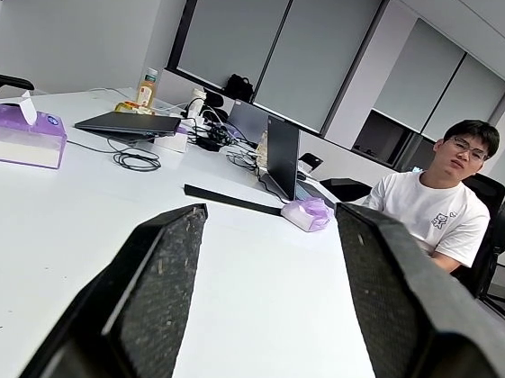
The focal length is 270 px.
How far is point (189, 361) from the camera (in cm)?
24.9
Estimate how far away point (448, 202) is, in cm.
114.0
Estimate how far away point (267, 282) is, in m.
0.41
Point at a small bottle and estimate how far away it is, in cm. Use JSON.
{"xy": [148, 86], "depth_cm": 113.4}
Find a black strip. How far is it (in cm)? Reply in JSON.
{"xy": [193, 192], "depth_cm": 61.8}
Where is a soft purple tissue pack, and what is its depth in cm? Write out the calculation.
Location: (12, 139)
Edges: (20, 163), (27, 114)
Size in pixels = √((27 - 20)² + (163 - 114)²) = 49 px
True size ≈ 7.7 cm
Distance = focal length × true size / size in pixels = 270 × 7.7 / 49 = 42.4 cm
